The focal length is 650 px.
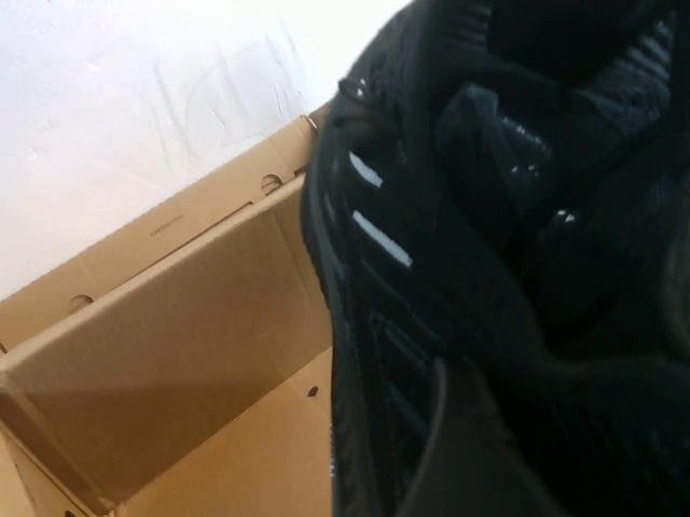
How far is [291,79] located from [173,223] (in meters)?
0.159

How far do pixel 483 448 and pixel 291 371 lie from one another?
0.360m

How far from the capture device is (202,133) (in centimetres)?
53.1

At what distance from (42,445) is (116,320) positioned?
0.077 m

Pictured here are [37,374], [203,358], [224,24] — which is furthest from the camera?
[224,24]

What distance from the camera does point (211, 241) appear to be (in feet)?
1.172

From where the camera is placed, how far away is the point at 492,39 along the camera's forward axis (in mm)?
124

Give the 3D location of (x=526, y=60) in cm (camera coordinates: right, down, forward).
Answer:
(3.5, -4.0, 12.4)

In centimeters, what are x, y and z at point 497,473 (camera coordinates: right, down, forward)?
(1.7, 2.2, 7.2)

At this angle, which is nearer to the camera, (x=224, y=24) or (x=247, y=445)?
(x=247, y=445)

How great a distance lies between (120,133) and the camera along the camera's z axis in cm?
48.6

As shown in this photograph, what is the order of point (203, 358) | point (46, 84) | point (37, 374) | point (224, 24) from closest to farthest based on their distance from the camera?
point (37, 374) < point (203, 358) < point (46, 84) < point (224, 24)

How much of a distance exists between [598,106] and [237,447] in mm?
333

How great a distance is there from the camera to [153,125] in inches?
19.74

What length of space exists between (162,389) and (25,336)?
18.6 centimetres

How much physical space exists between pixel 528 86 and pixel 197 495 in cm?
33.7

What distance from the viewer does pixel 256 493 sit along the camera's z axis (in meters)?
0.385

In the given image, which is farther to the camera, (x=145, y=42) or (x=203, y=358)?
(x=145, y=42)

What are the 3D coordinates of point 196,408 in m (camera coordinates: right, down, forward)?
(-0.088, 0.083, 0.398)

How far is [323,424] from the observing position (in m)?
0.403

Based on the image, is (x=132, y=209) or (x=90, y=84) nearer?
(x=90, y=84)

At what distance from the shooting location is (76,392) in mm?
346

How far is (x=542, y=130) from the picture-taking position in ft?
0.420
